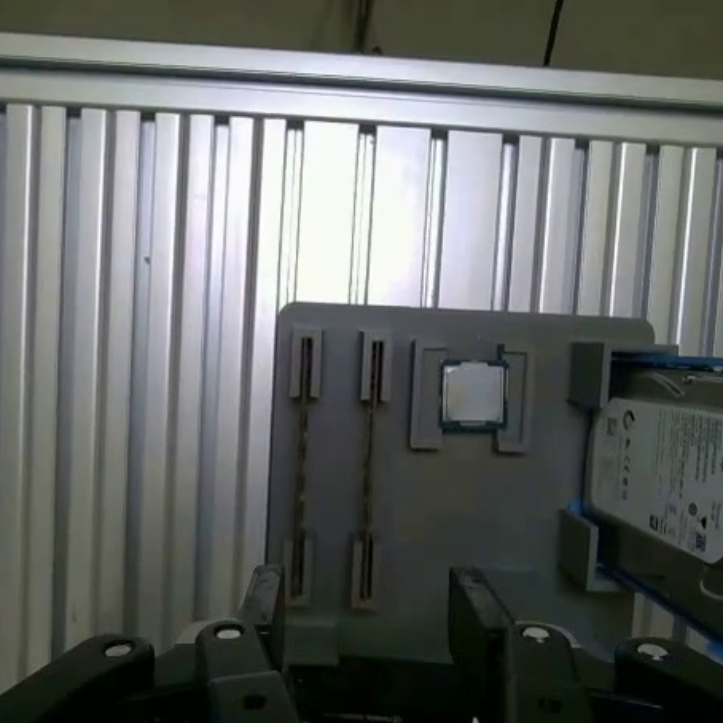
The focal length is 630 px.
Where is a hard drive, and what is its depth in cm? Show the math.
Pixel: (701, 454)
Endpoints: (704, 632), (711, 364)
Span in pixels = sqrt((711 - 704)**2 + (632 - 364)**2) = 268 px
Real span ~ 10.4 cm
Depth = focal length * real span / span in pixels = 630 * 10.4 / 268 = 24.4 cm
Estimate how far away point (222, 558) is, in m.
0.349
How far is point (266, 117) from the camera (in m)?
0.338
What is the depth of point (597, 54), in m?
0.654
